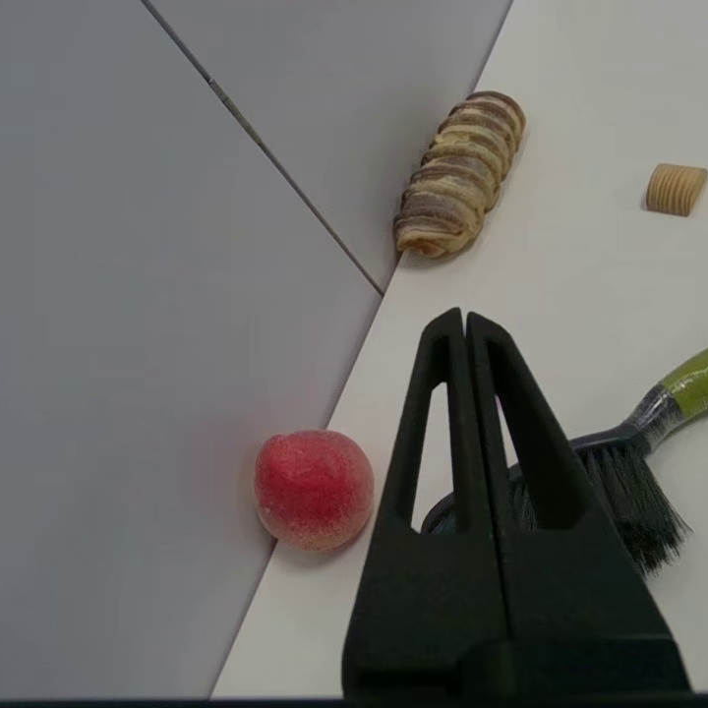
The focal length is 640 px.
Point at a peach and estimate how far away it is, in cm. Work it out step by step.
Pixel: (314, 470)
Edge pixels: (314, 430), (314, 551)
Size in the image = 551 - 430 = 121 px
True size ~ 7.1 cm
Depth = focal length * true size / size in the image = 640 * 7.1 / 121 = 37.6 cm
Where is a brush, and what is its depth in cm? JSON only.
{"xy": [698, 386], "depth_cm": 33.9}
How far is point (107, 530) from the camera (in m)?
0.320
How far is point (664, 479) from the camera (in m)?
0.354
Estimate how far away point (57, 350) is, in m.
0.288
